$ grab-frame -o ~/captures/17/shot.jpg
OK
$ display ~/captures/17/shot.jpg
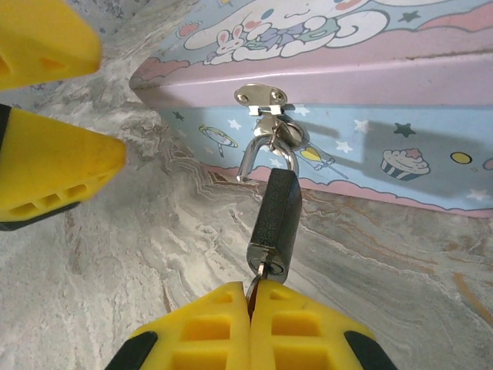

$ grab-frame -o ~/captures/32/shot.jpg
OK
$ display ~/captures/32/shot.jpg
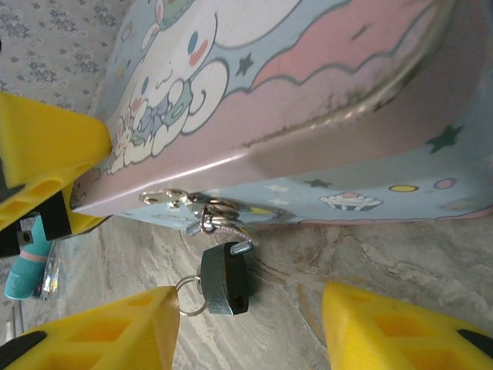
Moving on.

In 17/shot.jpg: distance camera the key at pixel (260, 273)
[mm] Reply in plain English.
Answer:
It's 88 mm away.
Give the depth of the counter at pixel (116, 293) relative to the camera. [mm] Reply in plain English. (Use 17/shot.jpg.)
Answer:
176 mm or so.
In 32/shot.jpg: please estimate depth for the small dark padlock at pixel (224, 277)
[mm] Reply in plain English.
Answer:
Depth: 133 mm.
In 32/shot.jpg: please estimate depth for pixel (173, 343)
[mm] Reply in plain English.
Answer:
It's roughly 88 mm from the lens.
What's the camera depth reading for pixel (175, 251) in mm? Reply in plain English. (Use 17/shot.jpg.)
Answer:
That's 175 mm.
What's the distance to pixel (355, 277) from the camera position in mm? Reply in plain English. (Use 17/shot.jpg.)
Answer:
Approximately 123 mm.
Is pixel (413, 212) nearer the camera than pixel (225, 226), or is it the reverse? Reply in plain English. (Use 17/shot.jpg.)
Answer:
Pixel (413, 212) sits closer.
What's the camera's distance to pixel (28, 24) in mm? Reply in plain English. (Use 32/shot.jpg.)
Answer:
583 mm, roughly.
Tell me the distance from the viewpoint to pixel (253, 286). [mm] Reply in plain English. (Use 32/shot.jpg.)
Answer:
146 mm, roughly.
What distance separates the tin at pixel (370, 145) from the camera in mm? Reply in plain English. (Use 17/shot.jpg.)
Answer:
Close to 110 mm.
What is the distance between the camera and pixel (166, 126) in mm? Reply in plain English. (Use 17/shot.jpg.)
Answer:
It's 271 mm away.
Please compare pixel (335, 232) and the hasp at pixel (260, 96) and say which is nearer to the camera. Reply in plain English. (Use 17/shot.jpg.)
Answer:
The hasp at pixel (260, 96), I think.
